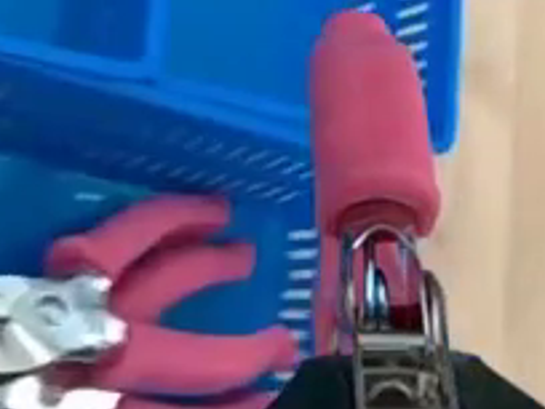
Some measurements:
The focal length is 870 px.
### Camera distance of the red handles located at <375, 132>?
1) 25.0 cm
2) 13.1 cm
2

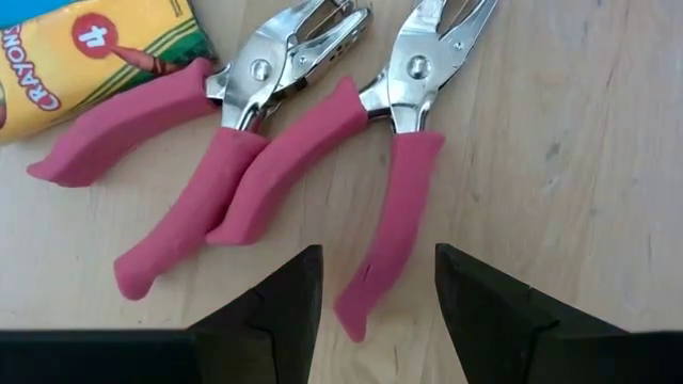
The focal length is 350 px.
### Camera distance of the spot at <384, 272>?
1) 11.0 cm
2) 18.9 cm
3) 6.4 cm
1

